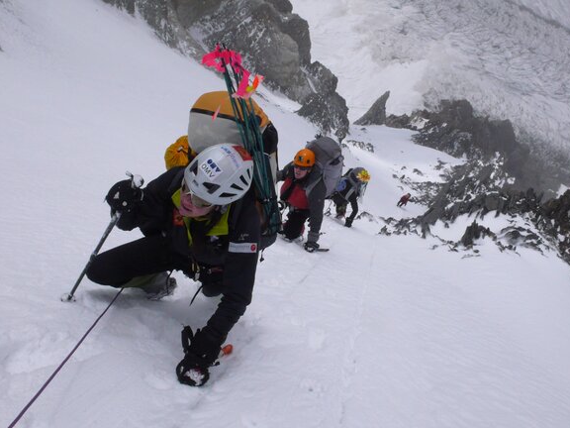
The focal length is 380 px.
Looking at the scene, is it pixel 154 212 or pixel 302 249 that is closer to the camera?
pixel 154 212

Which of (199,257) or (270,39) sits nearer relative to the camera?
(199,257)

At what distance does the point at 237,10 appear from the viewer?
50.1 metres

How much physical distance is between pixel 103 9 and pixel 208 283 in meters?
34.9

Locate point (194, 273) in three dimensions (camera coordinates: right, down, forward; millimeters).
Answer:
(-784, 517, 3287)

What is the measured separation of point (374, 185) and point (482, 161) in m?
58.2

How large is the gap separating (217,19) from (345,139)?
79.0 ft

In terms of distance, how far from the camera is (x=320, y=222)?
23.2 feet

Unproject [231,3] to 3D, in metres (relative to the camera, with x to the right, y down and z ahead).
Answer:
(-7.10, -27.62, 49.99)

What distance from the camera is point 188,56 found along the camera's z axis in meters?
38.4

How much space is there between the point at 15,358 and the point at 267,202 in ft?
6.13

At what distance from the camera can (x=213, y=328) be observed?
2546mm

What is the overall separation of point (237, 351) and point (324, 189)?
14.6 ft

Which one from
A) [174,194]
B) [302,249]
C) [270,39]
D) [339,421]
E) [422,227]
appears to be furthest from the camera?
[270,39]

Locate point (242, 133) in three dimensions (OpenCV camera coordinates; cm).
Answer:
(-32, -61, 287)

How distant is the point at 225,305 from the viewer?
102 inches

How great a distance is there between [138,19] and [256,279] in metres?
37.2

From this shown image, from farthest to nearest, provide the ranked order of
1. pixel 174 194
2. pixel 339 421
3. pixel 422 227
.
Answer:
pixel 422 227 > pixel 174 194 > pixel 339 421

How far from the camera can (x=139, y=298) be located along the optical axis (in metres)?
3.35

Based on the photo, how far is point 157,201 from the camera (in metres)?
3.04

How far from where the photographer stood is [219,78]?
35.8 m

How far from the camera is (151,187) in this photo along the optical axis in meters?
3.02
